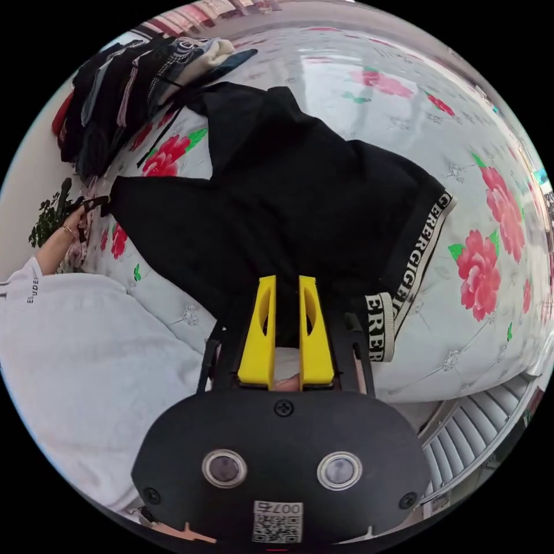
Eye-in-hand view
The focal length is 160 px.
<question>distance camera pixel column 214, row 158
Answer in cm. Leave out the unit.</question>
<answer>21.6</answer>
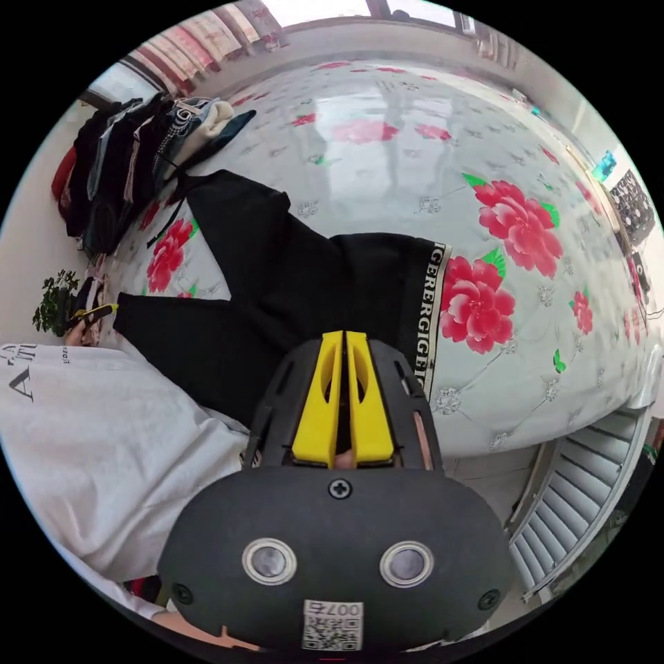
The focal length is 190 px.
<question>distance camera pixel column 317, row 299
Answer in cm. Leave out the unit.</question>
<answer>26.2</answer>
